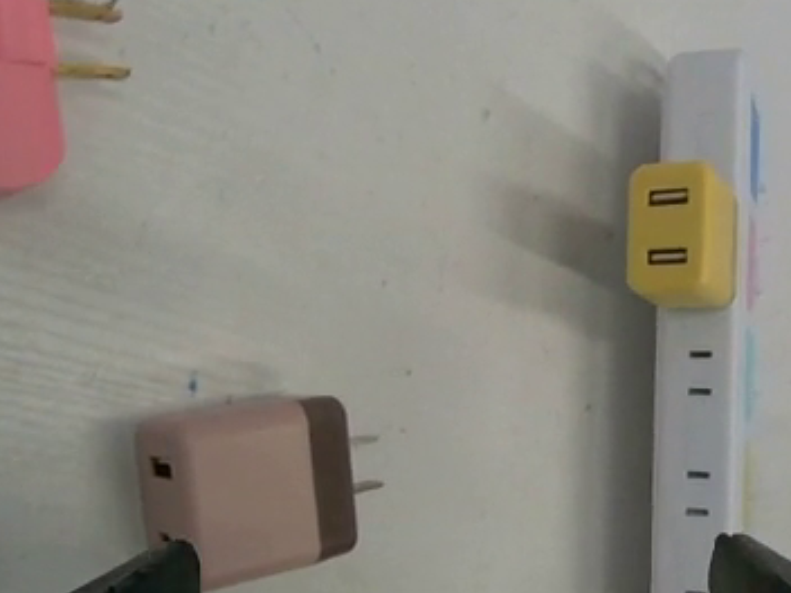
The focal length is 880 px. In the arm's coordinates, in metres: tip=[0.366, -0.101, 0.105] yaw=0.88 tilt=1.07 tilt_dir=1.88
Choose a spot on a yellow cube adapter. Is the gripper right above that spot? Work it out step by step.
Yellow cube adapter: pixel (682, 205)
Going straight down, the gripper lands at: (241, 508)
Error right in the image ~ 0.121 m
Error up in the image ~ 0.082 m
Image right, in the arm's axes = (cos(yaw), sin(yaw)) = (cos(0.88), sin(0.88)) = (0.637, 0.771)
Image up, in the arm's axes = (-sin(yaw), cos(yaw)) = (-0.771, 0.637)
Move = error right * image right + error up * image up = 0.121 * (0.637, 0.771) + 0.082 * (-0.771, 0.637) = (0.014, 0.146) m
Goal = tip + move = (0.366, -0.101) + (0.014, 0.146) = (0.380, 0.045) m
Distance to move = sqrt(0.014**2 + 0.146**2) = 0.147 m
Lined up (within 0.02 m)? 0.147 >= 0.02, so no
